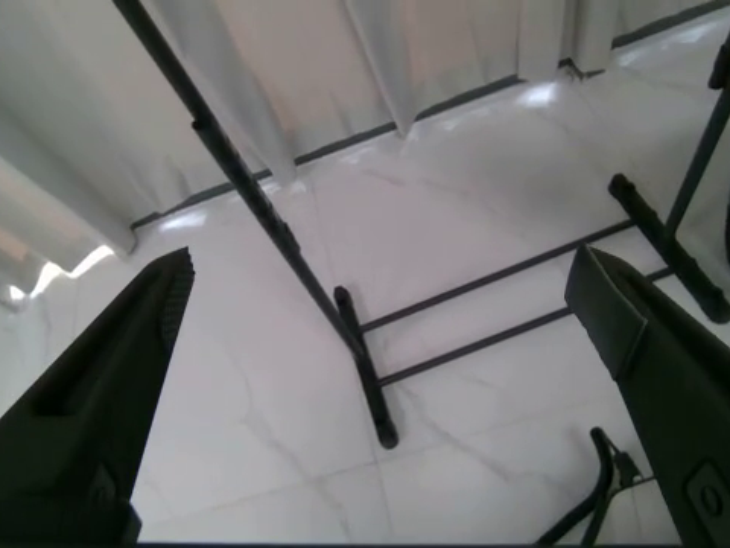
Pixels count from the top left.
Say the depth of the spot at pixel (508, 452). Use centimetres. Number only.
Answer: 97.9
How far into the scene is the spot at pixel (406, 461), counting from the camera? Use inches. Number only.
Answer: 40.0
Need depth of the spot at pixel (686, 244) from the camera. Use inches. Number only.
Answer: 43.2
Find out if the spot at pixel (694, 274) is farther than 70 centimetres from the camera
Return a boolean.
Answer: True
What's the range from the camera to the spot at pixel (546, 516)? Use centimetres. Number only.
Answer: 90.9
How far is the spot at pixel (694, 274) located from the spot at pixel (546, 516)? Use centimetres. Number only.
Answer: 57.1
